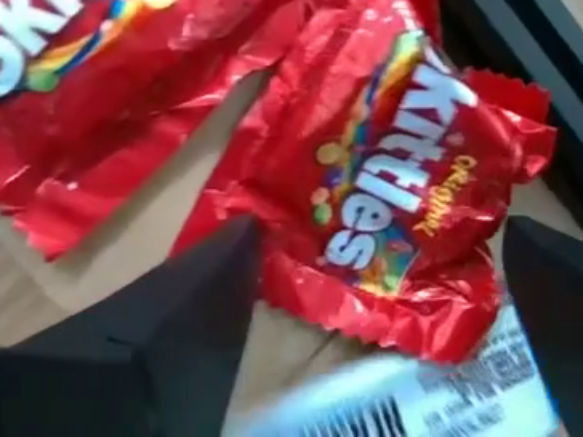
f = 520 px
**Hit the red packet at (386, 181) sideways toward the nearest side edge of the frame. Which way is that, right or left?**
right

**After mirroring the image top-to-bottom, which would appear higher, the blue-and-white packet at (433, 381) or the red packet at (386, 181)?**
the blue-and-white packet

